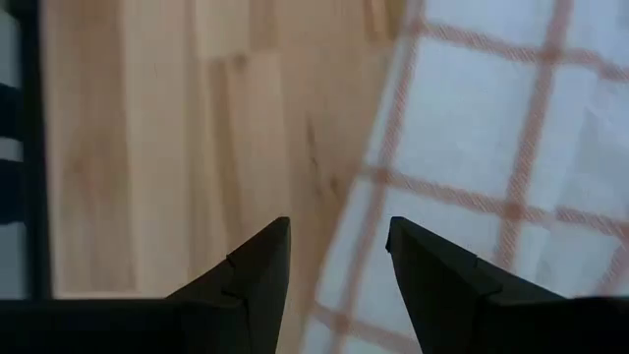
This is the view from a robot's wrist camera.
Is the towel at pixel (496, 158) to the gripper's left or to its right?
right
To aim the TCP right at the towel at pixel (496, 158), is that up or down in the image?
up
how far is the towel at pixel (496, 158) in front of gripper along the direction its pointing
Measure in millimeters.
44 mm
